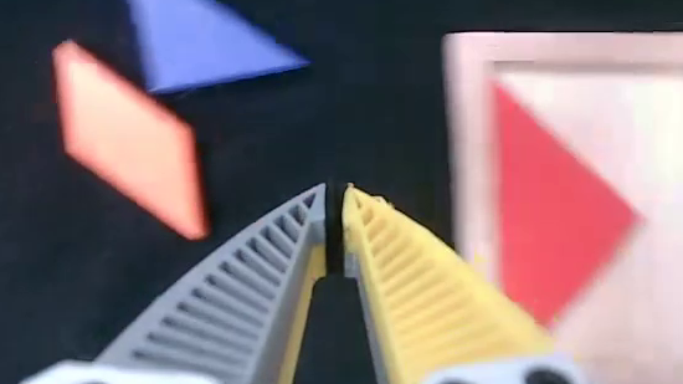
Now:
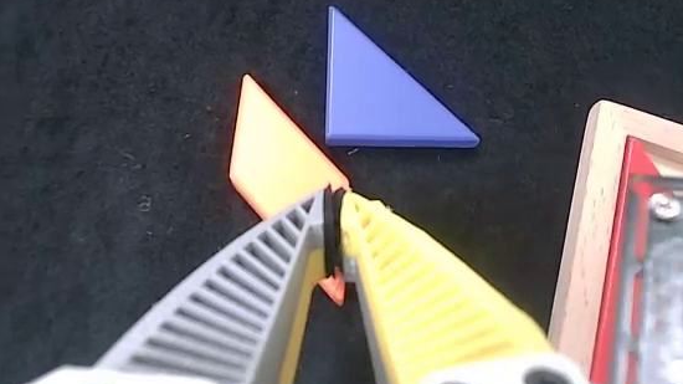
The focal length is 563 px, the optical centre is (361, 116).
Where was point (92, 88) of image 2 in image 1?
out of view
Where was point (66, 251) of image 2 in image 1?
out of view
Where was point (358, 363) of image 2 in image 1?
hidden
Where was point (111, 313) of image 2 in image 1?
[9, 294]
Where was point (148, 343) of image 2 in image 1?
on the gripper
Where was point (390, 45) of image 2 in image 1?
out of view
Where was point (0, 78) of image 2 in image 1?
out of view
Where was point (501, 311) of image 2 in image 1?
on the gripper
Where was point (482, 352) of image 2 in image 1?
on the gripper
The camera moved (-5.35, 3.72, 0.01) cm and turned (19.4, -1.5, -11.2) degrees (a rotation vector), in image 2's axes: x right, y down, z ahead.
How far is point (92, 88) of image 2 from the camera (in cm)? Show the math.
Same point in image 1: out of view, so can't triangulate
Depth ~ 18.8 cm
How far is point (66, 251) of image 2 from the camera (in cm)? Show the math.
Same point in image 1: out of view, so can't triangulate
Depth ~ 16.7 cm
